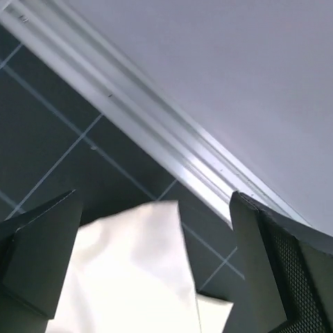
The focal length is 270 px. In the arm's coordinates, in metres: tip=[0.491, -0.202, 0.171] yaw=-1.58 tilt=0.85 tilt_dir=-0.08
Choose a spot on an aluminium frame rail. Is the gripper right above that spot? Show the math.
Aluminium frame rail: pixel (145, 125)
Going straight down, the gripper lands at: (145, 179)
Error right in the image ≈ -0.001 m
Error up in the image ≈ 0.060 m
Image right, in the arm's axes = (cos(yaw), sin(yaw)) = (cos(-1.58), sin(-1.58)) = (-0.009, -1.000)
Image up, in the arm's axes = (-sin(yaw), cos(yaw)) = (1.000, -0.009)
Move = error right · image right + error up · image up = -0.001 · (-0.009, -1.000) + 0.060 · (1.000, -0.009) = (0.060, 0.000) m
Goal = tip + move = (0.491, -0.202) + (0.060, 0.000) = (0.551, -0.202) m
Distance to move = √(0.060² + 0.000²) = 0.060 m
Lined up (within 0.02 m)? 0.060 ≥ 0.02, so no
